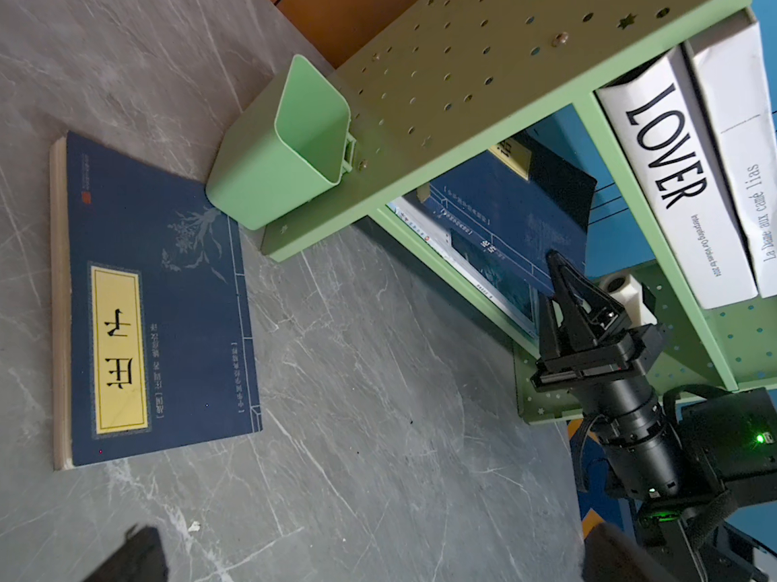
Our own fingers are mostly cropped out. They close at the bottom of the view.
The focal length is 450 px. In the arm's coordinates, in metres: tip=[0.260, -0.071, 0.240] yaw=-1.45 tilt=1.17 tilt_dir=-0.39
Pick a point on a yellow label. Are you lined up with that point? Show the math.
Yellow label: pixel (114, 286)
Spot straight below the gripper: (25, 551)
Gap right in the picture ≈ 0.002 m
Gap up in the picture ≈ 0.137 m
Picture right, in the arm's axes = (cos(yaw), sin(yaw)) = (cos(-1.45), sin(-1.45)) = (0.121, -0.993)
Picture up, in the arm's axes = (-sin(yaw), cos(yaw)) = (0.993, 0.121)
Move = gap right × picture right + gap up × picture up = 0.002 × (0.121, -0.993) + 0.137 × (0.993, 0.121) = (0.136, 0.015) m
New position = tip + move = (0.260, -0.071) + (0.136, 0.015) = (0.396, -0.056) m
Length of the move = √(0.136² + 0.015²) = 0.137 m
Lined up (within 0.02 m)? 0.137 ≥ 0.02, so no
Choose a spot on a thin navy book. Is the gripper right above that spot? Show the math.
Thin navy book: pixel (154, 356)
Spot straight below the gripper: (25, 551)
Gap right in the picture ≈ 0.037 m
Gap up in the picture ≈ 0.103 m
Picture right, in the arm's axes = (cos(yaw), sin(yaw)) = (cos(-1.45), sin(-1.45)) = (0.121, -0.993)
Picture up, in the arm's axes = (-sin(yaw), cos(yaw)) = (0.993, 0.121)
Move = gap right × picture right + gap up × picture up = 0.037 × (0.121, -0.993) + 0.103 × (0.993, 0.121) = (0.107, -0.024) m
New position = tip + move = (0.260, -0.071) + (0.107, -0.024) = (0.367, -0.095) m
Length of the move = √(0.107² + (-0.024)²) = 0.110 m
Lined up (within 0.02 m)? 0.110 ≥ 0.02, so no
